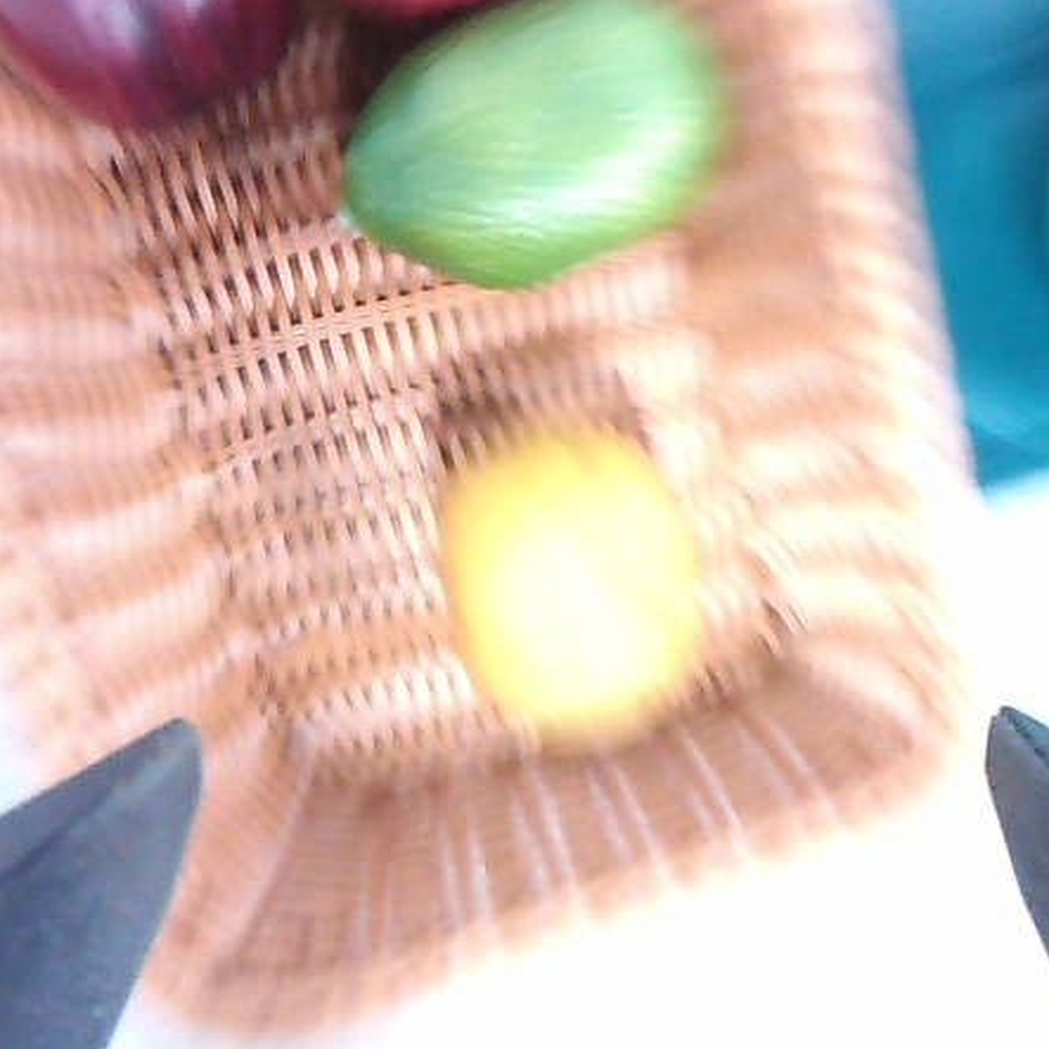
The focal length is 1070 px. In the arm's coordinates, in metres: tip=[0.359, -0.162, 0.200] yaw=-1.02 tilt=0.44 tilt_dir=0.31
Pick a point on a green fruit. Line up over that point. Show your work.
Green fruit: at (531, 129)
Spot straight below the gripper: (547, 652)
Error right in the picture ≈ -0.004 m
Error up in the picture ≈ 0.109 m
Picture right, in the arm's axes = (cos(yaw), sin(yaw)) = (cos(-1.02), sin(-1.02)) = (0.523, -0.852)
Picture up, in the arm's axes = (-sin(yaw), cos(yaw)) = (0.852, 0.523)
Move = error right · picture right + error up · picture up = -0.004 · (0.523, -0.852) + 0.109 · (0.852, 0.523) = (0.091, 0.060) m
Target = tip + move = (0.359, -0.162) + (0.091, 0.060) = (0.450, -0.102) m
Length of the move = √(0.091² + 0.060²) = 0.109 m
Lined up already (within 0.02 m)? 0.109 ≥ 0.02, so no
